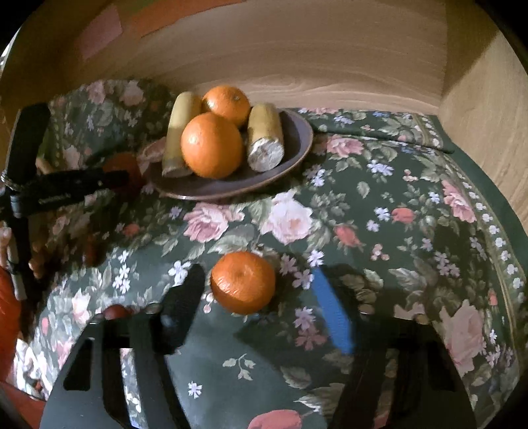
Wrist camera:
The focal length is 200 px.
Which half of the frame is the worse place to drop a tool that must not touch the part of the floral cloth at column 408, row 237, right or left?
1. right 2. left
1.
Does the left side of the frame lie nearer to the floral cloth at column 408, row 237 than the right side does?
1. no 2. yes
1.
